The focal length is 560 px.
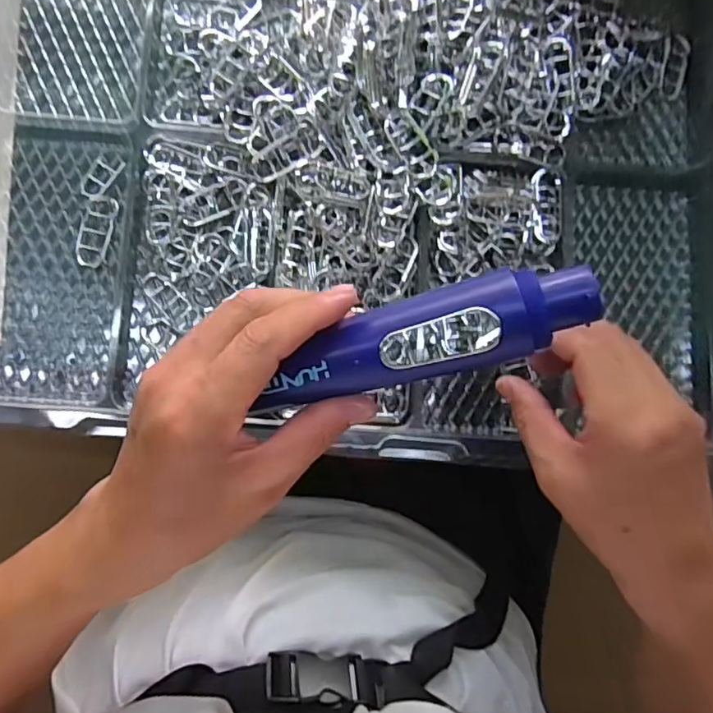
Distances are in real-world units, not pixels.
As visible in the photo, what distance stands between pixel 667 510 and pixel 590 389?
0.07 metres

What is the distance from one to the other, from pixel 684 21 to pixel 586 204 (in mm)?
169

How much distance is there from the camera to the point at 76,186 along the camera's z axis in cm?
38.5

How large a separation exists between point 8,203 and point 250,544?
0.31 metres

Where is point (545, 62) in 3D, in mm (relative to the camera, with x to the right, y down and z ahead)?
(136, -218, 424)

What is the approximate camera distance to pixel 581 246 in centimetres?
44.2

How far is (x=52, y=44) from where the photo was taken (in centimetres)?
39.0

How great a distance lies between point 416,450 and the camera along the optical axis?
40.0cm

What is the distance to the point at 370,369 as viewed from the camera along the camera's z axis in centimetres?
25.1

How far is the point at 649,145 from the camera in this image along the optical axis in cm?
46.3

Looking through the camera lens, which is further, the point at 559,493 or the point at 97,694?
the point at 97,694

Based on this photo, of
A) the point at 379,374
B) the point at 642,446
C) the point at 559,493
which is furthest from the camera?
the point at 559,493

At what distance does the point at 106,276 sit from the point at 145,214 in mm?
53

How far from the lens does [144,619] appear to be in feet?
1.35

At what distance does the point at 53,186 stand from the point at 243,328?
25.6 centimetres

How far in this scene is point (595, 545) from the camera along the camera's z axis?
1.026 feet

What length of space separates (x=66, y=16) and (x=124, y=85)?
0.07 metres

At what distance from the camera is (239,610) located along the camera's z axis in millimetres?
377

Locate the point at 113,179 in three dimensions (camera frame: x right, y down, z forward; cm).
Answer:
(-17.8, -12.9, 38.5)

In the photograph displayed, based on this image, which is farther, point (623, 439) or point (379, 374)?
point (623, 439)

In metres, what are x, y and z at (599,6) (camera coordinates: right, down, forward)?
(0.188, -0.276, 0.456)

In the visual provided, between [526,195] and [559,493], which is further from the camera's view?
[526,195]

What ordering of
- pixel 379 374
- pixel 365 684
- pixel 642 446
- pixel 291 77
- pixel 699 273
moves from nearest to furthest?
pixel 379 374
pixel 642 446
pixel 365 684
pixel 291 77
pixel 699 273
